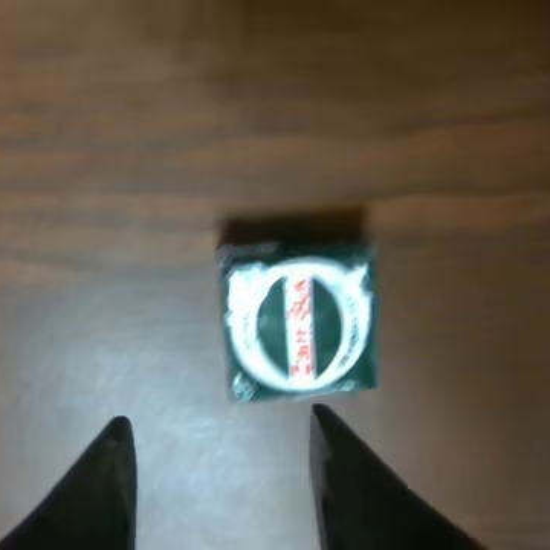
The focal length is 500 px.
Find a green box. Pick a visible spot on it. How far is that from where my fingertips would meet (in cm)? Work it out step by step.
Where the fingertips would meet: pixel (206, 455), depth: about 9.5 cm
Green box: pixel (298, 287), depth: about 19.5 cm
Forward = object depth - fingertip depth = 19.5 - 9.5 = 10.0 cm
Right of the fingertips: about 3.6 cm
Down from the fingertips: about -2.9 cm
Distance = sqrt(forward^2 + right^2 + down^2) = sqrt(10.0^2 + 3.6^2 + (-2.9)^2) = 11.0 cm
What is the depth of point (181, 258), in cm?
21.6
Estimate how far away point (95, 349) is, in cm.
22.6
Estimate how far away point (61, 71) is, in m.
0.196
